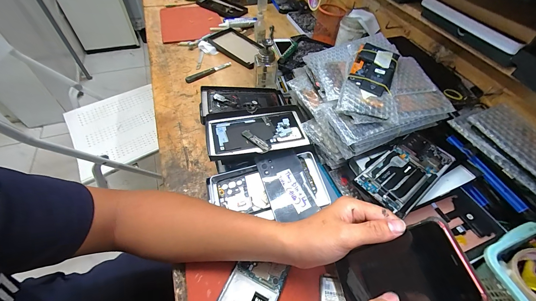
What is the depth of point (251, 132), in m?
0.43
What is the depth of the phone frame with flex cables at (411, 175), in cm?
34.8
